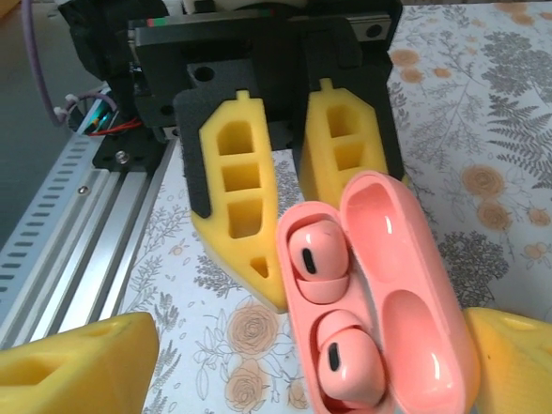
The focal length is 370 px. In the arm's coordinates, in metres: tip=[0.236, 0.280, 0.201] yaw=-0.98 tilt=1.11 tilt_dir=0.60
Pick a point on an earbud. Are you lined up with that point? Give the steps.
Earbud: pixel (317, 244)
Going straight down, the gripper lands at: (307, 328)
Error right in the picture ≈ 0.003 m
Error up in the picture ≈ 0.016 m
Picture right, in the arm's axes = (cos(yaw), sin(yaw)) = (cos(-0.98), sin(-0.98)) = (0.557, -0.830)
Picture up, in the arm's axes = (-sin(yaw), cos(yaw)) = (0.830, 0.557)
Move = error right * picture right + error up * picture up = 0.003 * (0.557, -0.830) + 0.016 * (0.830, 0.557) = (0.015, 0.006) m
Target = tip + move = (0.236, 0.280) + (0.015, 0.006) = (0.251, 0.286) m
Distance to move = sqrt(0.015^2 + 0.006^2) = 0.016 m
Lined up (within 0.02 m)? 0.016 < 0.02, so yes
